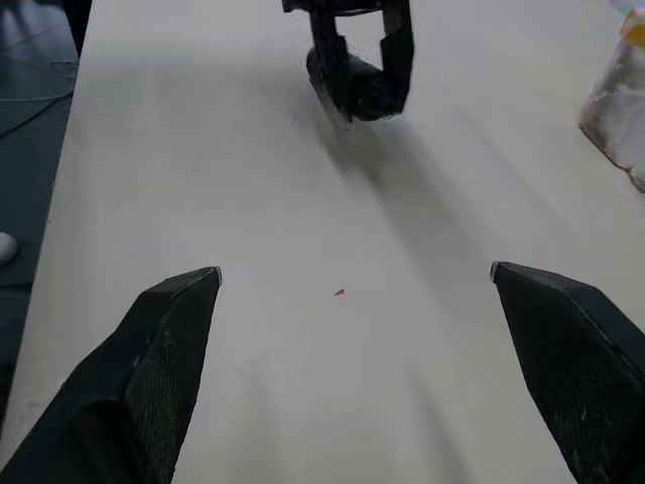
Out of the point at (120, 188) and the point at (379, 143), which one is the farther away?

the point at (379, 143)

Please compute the straight-line distance between the screwdriver @ (353, 90) and the point at (316, 163). Roughly is fine. Don't use digits.

seven centimetres

Are the camera and the screwdriver @ (353, 90) separated by more than 60 centimetres? Yes or no?

no

Of the point at (428, 173) and the point at (611, 389), which has the smaller depth?

the point at (611, 389)

